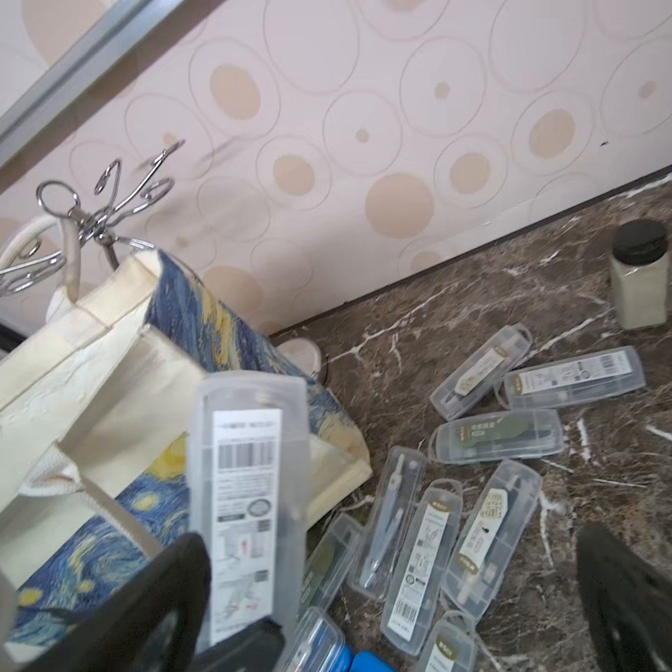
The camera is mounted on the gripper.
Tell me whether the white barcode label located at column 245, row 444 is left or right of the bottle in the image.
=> Left.
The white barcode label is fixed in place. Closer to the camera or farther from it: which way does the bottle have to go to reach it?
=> Closer.
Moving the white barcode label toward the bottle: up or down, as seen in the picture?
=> Up.
